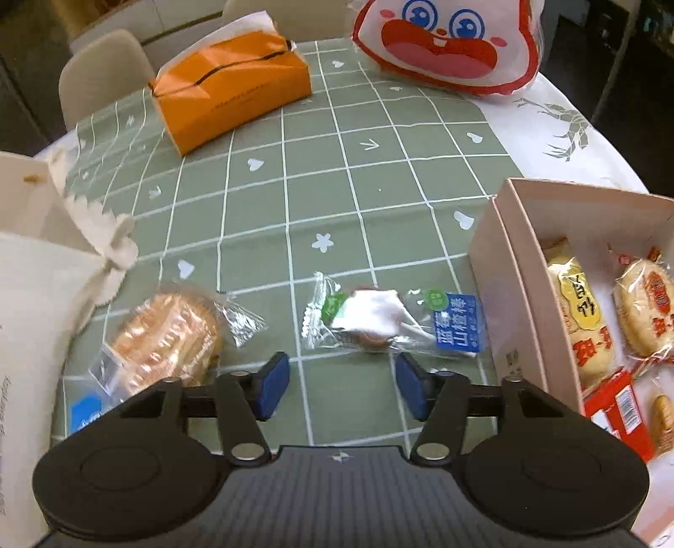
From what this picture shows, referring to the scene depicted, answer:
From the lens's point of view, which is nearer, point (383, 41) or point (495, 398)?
point (495, 398)

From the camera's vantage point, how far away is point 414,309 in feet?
0.595

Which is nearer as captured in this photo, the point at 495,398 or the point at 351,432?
the point at 495,398

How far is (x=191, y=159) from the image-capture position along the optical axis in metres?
0.266

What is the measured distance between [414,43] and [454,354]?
30.3 cm

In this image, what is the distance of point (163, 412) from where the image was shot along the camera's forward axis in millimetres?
65

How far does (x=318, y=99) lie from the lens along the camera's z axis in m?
0.293

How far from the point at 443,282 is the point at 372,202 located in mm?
78

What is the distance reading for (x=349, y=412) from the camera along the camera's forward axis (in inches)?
6.22

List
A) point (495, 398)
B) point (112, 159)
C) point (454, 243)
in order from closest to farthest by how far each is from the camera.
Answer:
point (495, 398) < point (454, 243) < point (112, 159)

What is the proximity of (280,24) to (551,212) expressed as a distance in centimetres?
83.1

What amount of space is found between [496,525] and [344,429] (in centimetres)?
12.7

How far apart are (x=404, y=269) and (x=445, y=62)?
9.55 inches

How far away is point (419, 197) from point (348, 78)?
0.670 ft

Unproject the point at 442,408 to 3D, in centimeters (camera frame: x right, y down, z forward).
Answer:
(2.6, 3.1, 7.2)

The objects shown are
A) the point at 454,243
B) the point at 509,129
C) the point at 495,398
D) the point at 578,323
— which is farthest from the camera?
the point at 509,129

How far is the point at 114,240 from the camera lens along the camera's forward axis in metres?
0.221

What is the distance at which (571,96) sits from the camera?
135.0 centimetres

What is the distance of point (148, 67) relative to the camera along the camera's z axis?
73.2 centimetres

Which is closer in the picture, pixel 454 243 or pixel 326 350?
pixel 326 350

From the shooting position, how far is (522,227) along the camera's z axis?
126mm

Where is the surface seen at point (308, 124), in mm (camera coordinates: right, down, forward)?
(-30, -152, 271)

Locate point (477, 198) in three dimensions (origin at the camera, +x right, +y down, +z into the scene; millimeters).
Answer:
(104, -65, 216)
